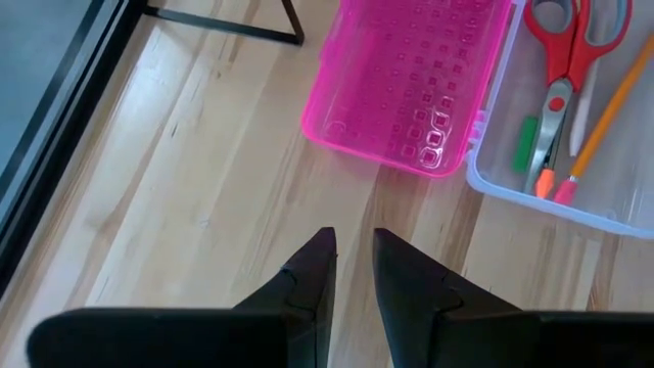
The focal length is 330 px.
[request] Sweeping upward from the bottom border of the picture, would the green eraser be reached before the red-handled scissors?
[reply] yes
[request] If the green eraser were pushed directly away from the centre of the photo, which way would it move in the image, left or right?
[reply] right
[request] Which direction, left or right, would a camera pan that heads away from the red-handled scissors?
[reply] left
